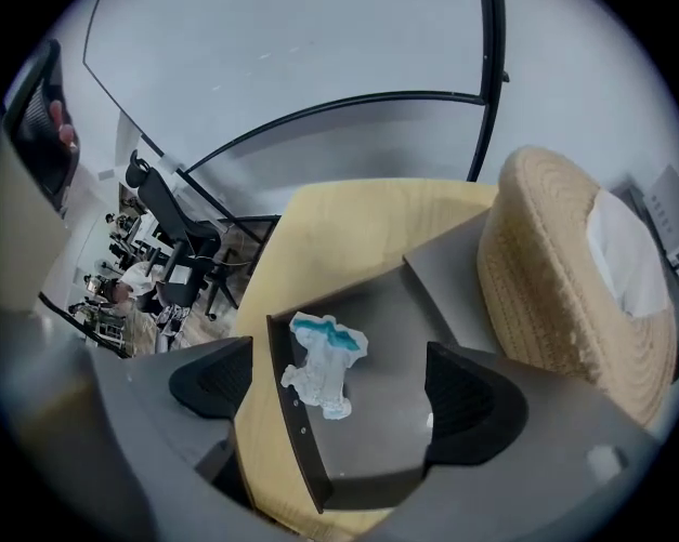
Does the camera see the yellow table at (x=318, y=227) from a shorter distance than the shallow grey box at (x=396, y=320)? No
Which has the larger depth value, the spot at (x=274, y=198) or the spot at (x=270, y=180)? The spot at (x=274, y=198) lies farther out.
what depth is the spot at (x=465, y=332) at Roughly 11.1 centimeters.
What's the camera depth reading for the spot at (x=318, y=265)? That's 24.1 centimeters.
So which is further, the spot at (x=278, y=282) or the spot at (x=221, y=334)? I think the spot at (x=221, y=334).
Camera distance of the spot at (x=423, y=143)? I'd say 52.2 centimeters.
